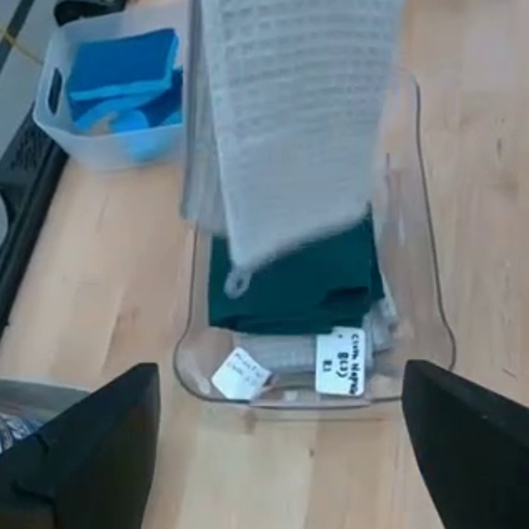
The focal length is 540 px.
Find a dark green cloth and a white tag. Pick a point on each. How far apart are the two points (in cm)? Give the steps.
Dark green cloth: at (313, 293), depth ≈ 38.8 cm
White tag: at (340, 345), depth ≈ 39.7 cm
Gap in the image plane ≈ 4.4 cm
Depth gap = 39.7 - 38.8 = 0.9 cm
Straight-line distance = √(gap in the image plane² + depth gap²) = √(4.4² + 0.9²) = 4.5 cm
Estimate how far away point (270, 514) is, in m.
0.385
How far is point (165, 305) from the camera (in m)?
0.478
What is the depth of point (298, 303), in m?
0.392
